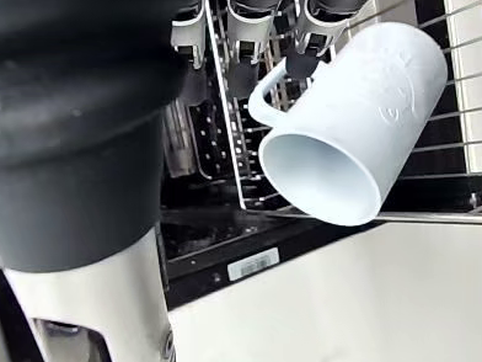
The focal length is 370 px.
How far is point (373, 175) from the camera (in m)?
0.166
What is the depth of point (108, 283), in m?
0.069
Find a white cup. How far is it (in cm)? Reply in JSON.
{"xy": [378, 129], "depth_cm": 17.3}
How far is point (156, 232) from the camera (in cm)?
7.3
